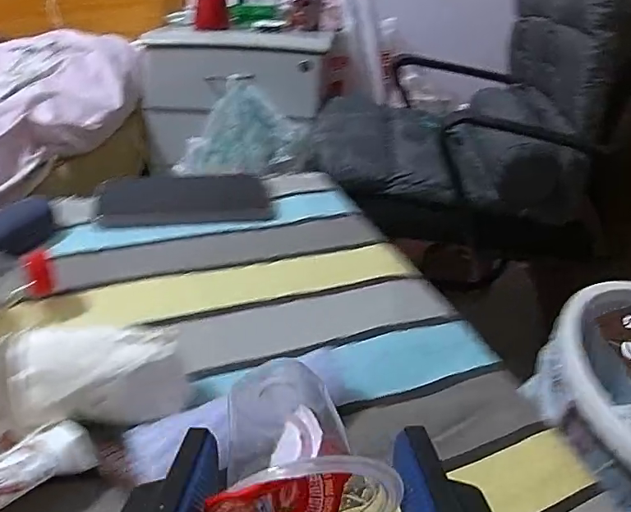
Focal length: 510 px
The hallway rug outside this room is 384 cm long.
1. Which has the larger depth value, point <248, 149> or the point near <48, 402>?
point <248, 149>
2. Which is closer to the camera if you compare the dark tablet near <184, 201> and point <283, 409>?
point <283, 409>
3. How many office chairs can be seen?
One
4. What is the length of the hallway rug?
384 cm
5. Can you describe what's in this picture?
A gripper holds a clear plastic cup with a red wrapper inside over a striped table, with a cushioned office chair, a bin and a drawer cabinet nearby.
